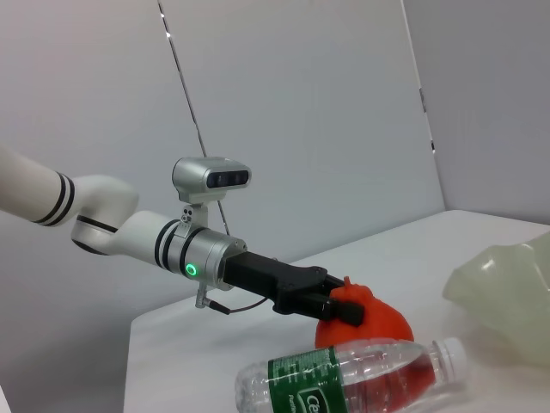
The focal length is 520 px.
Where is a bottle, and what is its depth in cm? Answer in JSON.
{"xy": [379, 374], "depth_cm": 40.0}
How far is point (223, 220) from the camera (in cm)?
87.5
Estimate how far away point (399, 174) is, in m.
0.948
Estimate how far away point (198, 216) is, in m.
0.562
